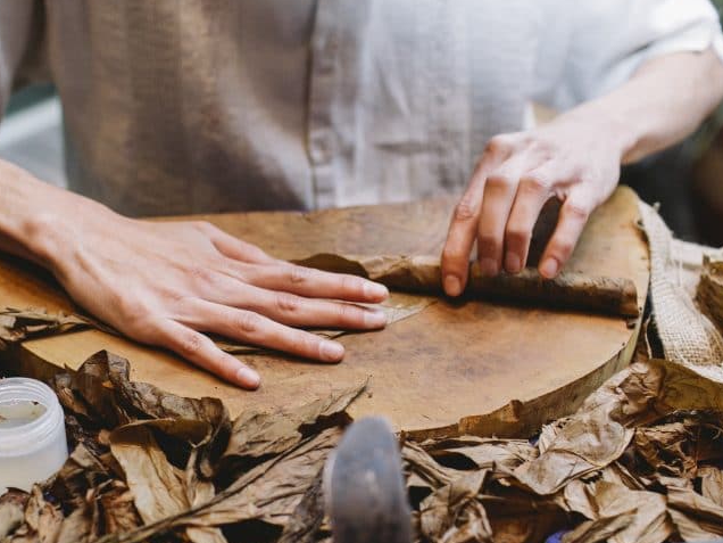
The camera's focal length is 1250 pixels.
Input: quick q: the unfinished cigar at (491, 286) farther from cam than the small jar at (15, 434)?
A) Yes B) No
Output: A
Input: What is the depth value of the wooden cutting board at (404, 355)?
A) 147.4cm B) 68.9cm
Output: B
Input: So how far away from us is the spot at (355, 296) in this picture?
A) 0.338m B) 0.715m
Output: B
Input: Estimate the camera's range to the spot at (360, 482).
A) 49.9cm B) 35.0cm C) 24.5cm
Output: A
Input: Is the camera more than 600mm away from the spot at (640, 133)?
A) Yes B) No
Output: A
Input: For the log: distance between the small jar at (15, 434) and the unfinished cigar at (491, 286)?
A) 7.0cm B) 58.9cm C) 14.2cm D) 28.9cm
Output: D
